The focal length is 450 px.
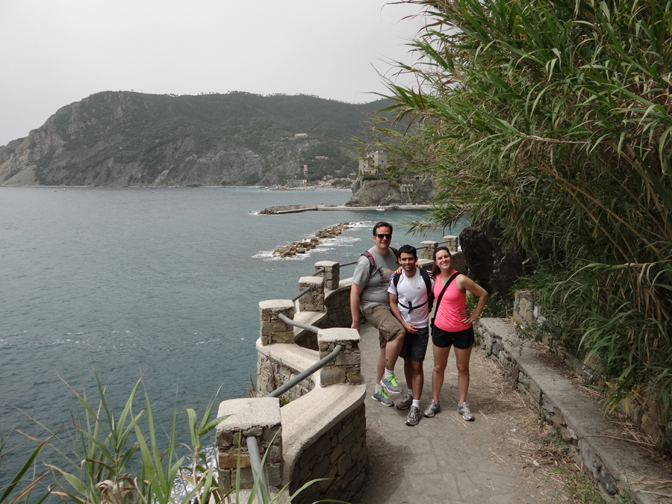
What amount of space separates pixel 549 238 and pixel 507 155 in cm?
309

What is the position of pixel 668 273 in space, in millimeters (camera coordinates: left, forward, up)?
(-2684, 3670, -175)

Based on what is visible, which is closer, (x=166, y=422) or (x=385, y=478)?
(x=385, y=478)

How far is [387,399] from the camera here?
6.07 metres

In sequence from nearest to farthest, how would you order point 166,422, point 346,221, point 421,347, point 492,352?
point 421,347 → point 492,352 → point 166,422 → point 346,221

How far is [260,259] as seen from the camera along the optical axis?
37.0 meters

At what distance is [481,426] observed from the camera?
19.1 feet

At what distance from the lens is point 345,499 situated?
4629 millimetres

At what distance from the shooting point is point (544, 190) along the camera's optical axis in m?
5.17

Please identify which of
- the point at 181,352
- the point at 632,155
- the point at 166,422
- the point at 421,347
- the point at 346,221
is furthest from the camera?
the point at 346,221

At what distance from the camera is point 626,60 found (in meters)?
3.54

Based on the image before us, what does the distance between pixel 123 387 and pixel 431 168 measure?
42.8ft

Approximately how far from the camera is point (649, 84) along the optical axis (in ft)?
12.1

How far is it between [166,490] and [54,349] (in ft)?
66.9

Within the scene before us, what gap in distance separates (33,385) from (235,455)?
16.1 m

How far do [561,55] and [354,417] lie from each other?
4062 mm

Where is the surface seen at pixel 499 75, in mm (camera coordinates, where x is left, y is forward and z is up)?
(-1740, 4828, 1871)

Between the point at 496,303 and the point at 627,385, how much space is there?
5.55 metres

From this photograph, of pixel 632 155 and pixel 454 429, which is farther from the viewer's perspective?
pixel 454 429

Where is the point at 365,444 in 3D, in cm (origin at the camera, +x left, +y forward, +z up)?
(-33, 505, -214)

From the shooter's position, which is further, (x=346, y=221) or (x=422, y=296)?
(x=346, y=221)

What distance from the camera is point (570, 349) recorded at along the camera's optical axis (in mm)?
6293

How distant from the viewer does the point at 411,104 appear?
5320mm
